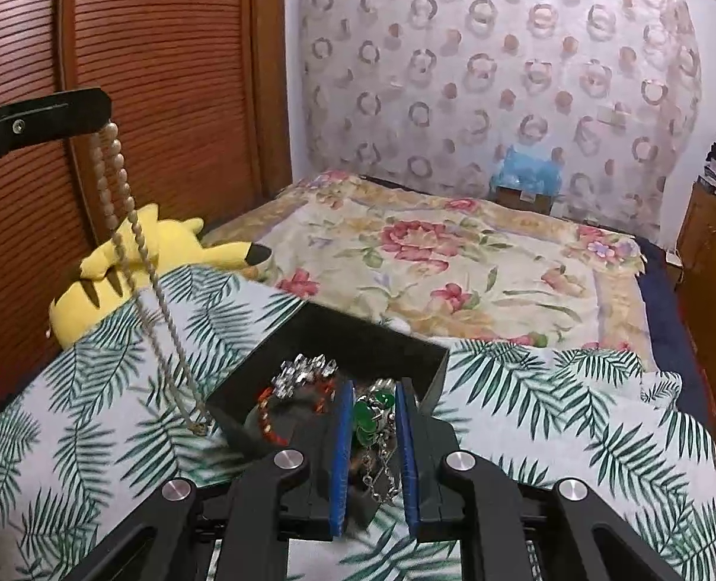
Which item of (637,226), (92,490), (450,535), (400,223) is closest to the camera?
(450,535)

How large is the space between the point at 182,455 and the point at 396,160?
6.830ft

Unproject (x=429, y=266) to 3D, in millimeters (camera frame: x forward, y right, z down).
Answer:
(995, 196, -67)

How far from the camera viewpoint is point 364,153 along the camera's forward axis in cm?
214.9

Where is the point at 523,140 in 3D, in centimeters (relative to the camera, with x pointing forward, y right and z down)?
(171.2, 88.0, -81.7)

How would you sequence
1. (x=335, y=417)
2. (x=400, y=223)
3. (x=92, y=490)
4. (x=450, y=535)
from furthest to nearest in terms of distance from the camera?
(x=400, y=223), (x=92, y=490), (x=335, y=417), (x=450, y=535)

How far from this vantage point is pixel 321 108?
2.10 meters

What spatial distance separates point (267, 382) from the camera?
0.923ft

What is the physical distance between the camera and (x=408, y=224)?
47.88 inches

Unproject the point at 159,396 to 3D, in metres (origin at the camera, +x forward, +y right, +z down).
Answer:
(0.295, -0.186, 0.097)

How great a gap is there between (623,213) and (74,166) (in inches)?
92.16

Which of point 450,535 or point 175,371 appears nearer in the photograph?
point 450,535

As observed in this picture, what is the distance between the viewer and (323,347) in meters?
0.31

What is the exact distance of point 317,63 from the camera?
1.94 m

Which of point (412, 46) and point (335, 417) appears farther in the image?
point (412, 46)

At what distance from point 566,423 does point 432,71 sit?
1.97m

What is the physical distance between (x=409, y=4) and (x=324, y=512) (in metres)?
2.20

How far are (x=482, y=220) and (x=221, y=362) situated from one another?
3.651ft

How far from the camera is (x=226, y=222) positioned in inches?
48.27

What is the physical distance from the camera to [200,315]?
1.279 ft

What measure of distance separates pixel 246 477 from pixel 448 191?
214.4 cm

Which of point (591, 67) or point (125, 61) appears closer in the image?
point (125, 61)

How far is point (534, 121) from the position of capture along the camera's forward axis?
1631mm
